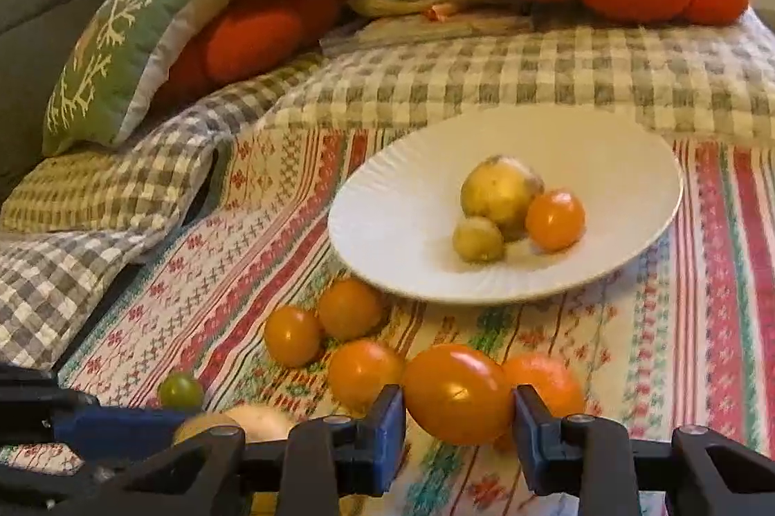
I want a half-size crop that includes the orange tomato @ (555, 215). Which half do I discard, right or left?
left
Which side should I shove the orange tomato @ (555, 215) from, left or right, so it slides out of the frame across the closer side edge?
left
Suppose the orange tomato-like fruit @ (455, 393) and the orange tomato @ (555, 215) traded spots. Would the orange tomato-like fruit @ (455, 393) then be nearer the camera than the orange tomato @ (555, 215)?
no
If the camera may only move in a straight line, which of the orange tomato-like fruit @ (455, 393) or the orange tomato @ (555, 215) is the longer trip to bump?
the orange tomato
